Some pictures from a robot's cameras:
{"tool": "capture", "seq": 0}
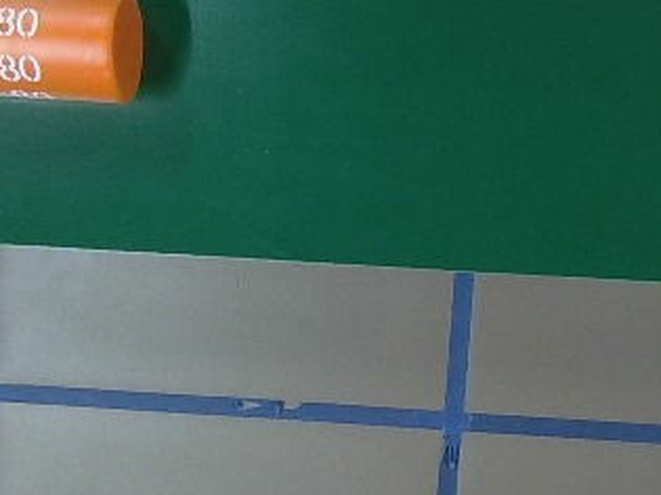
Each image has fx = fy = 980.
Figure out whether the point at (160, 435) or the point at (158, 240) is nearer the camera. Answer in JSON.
{"answer": "point at (158, 240)"}
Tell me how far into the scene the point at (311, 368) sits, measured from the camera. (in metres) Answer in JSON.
{"answer_m": 0.502}
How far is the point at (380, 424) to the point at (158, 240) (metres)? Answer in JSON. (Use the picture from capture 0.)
{"answer_m": 0.158}
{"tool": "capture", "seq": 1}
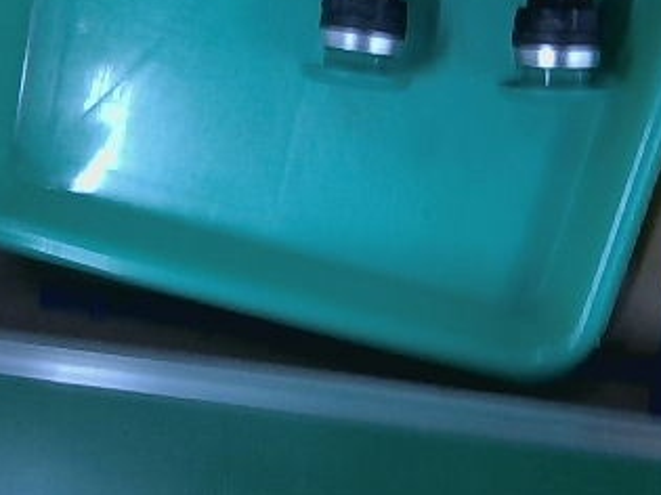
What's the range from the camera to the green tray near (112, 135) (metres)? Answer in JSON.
{"answer_m": 0.371}
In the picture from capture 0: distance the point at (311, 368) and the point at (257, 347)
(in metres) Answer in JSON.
{"answer_m": 0.030}
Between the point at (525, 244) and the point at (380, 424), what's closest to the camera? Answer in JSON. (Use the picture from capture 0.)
{"answer": "point at (525, 244)"}
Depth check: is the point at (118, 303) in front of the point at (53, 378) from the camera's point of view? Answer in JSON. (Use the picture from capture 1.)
{"answer": false}
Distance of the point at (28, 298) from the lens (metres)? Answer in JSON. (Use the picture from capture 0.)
{"answer_m": 0.508}
